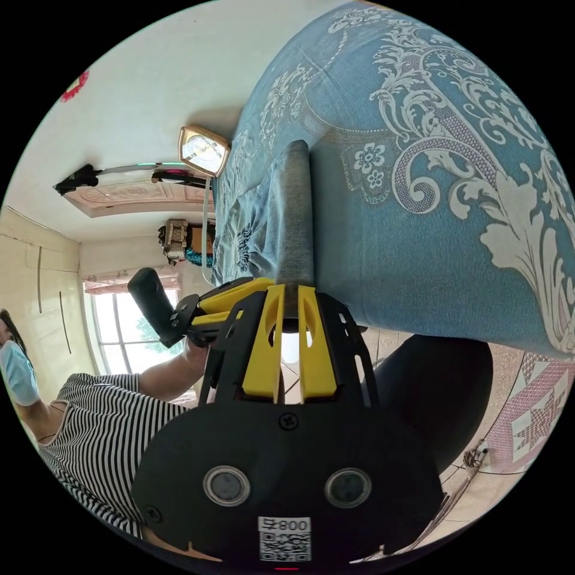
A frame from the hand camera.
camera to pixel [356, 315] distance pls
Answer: Its depth is about 186 mm.
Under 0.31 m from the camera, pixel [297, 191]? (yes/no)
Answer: yes
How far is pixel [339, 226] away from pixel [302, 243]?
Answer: I get 52 mm.
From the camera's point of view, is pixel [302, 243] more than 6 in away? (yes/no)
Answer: yes
